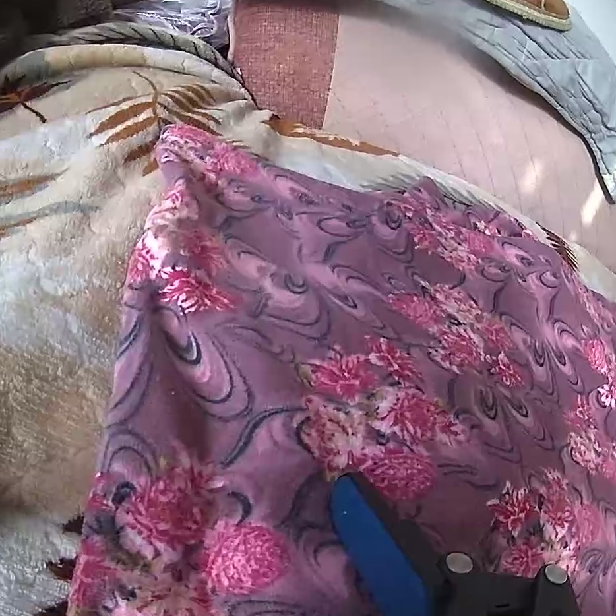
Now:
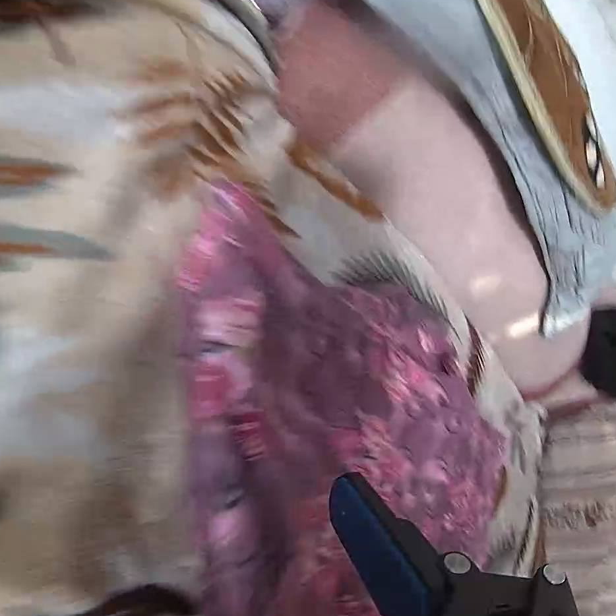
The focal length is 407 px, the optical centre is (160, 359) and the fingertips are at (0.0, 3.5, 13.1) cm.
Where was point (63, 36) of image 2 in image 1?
[40, 106]
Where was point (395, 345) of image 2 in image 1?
[440, 221]
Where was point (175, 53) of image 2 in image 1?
[134, 88]
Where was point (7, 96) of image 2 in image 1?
[2, 147]
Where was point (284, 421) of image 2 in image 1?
[321, 289]
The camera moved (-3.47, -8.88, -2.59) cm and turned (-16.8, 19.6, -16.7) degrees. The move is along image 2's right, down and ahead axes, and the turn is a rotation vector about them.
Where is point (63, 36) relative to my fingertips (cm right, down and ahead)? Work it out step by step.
In image 1: (40, 106)
Lens distortion: significant, but it mostly cancels in the depth
Corrected for the turn = (40, 106) rotated by (16.8, -19.6, 16.7) degrees = (-58, -246)
Parallax in y = -246 - 36 = -282 px
Pixels from centre = -246 - 359 = -605 px
Depth = (focal length * move down - pixels from centre * move ahead) / parallax = (407 * (-8.88) - (-605) * (-2.59)) / (-282) = (-3614.16 - 1566.95) / (-282) = -5181.11 / (-282) = 18.4 cm
Right of the camera: about -5.9 cm
Down from the camera: about -19.6 cm
Offset = (right, down, depth) - fingertips = (-5.9, -19.6, 18.4) - (0.0, 3.5, 13.1) = (-5.9, -23.1, 5.3) cm
If I closed now, would that point be between the fingertips? no
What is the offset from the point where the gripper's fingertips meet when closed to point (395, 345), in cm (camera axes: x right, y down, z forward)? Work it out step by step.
In image 1: (440, 221)
Lens distortion: significant, but it mostly cancels in the depth
Corrected for the turn = (440, 221) rotated by (16.8, -19.6, 16.7) degrees = (329, 177)
Parallax in y = 177 - 345 = -168 px
Pixels from centre = 177 - 359 = -182 px
Depth = (focal length * move down - pixels from centre * move ahead) / parallax = (407 * (-8.88) - (-182) * (-2.59)) / (-168) = (-3614.16 - 471.38) / (-168) = -4085.54 / (-168) = 24.3 cm
Right of the camera: about 15.9 cm
Down from the camera: about -1.0 cm
Offset = (right, down, depth) - fingertips = (15.9, -1.0, 24.3) - (0.0, 3.5, 13.1) = (15.9, -4.5, 11.2) cm
If I closed now, would that point be between the fingertips? no
